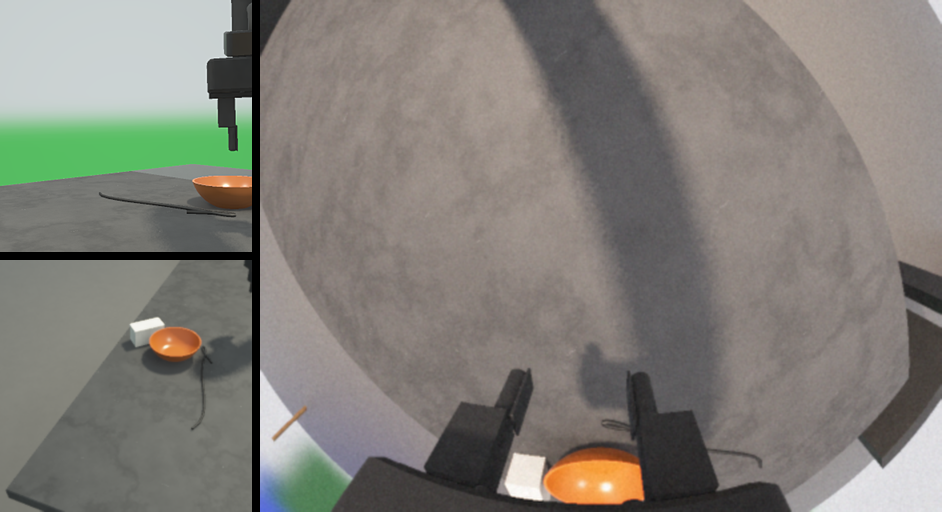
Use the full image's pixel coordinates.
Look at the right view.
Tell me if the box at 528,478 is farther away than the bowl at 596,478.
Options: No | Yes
No
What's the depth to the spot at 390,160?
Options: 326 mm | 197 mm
197 mm
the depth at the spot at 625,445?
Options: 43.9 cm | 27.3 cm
27.3 cm
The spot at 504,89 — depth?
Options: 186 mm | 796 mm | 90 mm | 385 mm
186 mm
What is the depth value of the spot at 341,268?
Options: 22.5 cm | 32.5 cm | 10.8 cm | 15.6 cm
22.5 cm
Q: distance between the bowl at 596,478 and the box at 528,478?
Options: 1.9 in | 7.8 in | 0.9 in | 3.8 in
3.8 in
